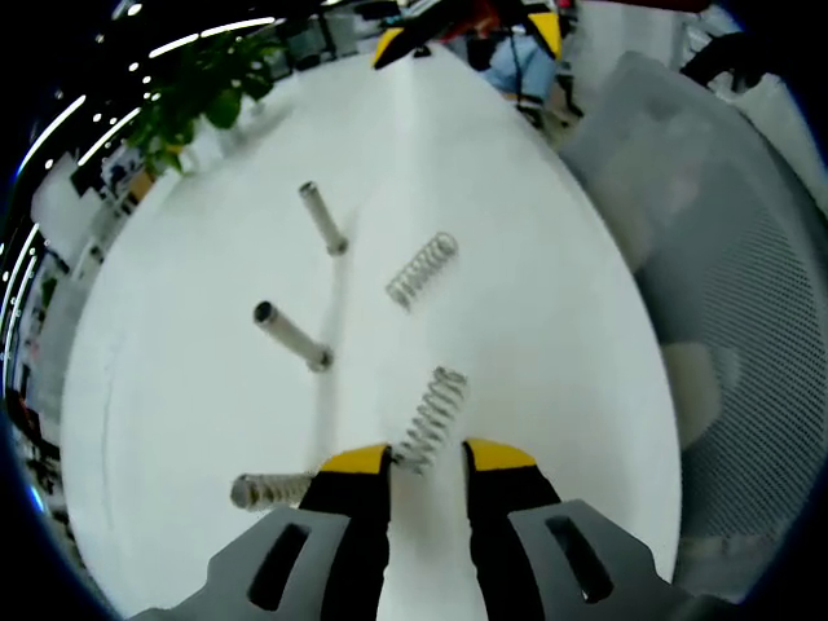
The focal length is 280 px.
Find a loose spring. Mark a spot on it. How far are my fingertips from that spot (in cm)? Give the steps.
Where the fingertips would meet: pixel (430, 446), depth ≈ 11.6 cm
Loose spring: pixel (432, 417), depth ≈ 12.9 cm
Forward = object depth - fingertip depth = 12.9 - 11.6 = 1.3 cm
Right of the fingertips ≈ 0.2 cm
Down from the fingertips ≈ -1.0 cm
Distance = sqrt(forward^2 + right^2 + down^2) = sqrt(1.3^2 + 0.2^2 + (-1.0)^2) = 1.7 cm
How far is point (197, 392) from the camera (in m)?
0.15
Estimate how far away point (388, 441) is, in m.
0.12
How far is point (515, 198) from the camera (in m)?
0.20
